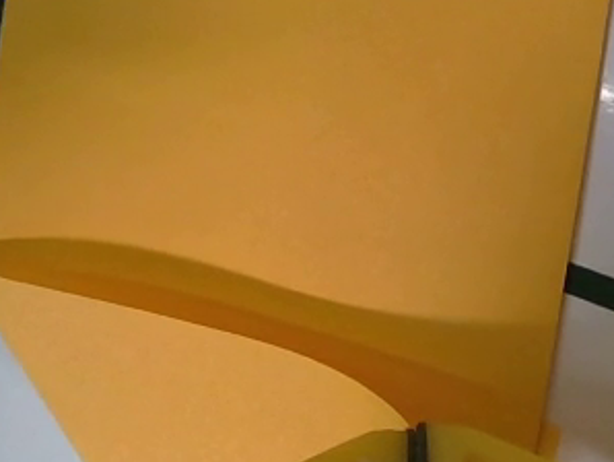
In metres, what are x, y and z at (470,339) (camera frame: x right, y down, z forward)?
(0.022, 0.015, 0.110)

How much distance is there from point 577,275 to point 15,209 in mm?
120

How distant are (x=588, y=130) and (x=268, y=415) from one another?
68 millimetres

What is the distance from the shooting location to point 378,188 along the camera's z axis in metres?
0.117

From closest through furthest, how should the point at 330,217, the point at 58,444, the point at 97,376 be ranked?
the point at 330,217 → the point at 97,376 → the point at 58,444

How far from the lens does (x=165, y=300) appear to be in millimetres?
147

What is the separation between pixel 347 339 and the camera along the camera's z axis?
4.90 inches

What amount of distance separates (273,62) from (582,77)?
2.00 inches

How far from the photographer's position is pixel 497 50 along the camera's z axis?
0.103 m

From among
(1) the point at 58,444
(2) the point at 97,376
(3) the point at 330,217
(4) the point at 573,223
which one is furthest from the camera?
(1) the point at 58,444

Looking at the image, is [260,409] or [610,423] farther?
[260,409]

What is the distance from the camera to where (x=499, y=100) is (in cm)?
10.3

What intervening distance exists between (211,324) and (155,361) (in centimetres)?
1.6

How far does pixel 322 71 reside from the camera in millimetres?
122

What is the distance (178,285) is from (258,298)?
19 millimetres

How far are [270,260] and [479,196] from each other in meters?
0.039

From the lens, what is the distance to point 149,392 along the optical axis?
151 mm

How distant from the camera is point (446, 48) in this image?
0.108 meters

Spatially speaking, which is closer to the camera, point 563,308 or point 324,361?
point 563,308

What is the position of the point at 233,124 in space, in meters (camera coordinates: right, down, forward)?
(-0.012, -0.017, 0.134)

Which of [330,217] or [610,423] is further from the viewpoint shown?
[330,217]

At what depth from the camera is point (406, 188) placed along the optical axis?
0.374 ft

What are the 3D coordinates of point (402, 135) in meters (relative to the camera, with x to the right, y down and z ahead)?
(0.014, -0.014, 0.114)
